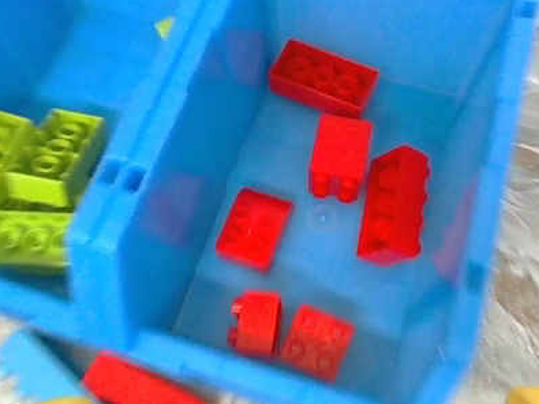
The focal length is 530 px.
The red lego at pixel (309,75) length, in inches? 2.5 inches
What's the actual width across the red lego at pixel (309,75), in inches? 1.4 inches
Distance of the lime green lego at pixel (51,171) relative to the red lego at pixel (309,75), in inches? 6.5 inches
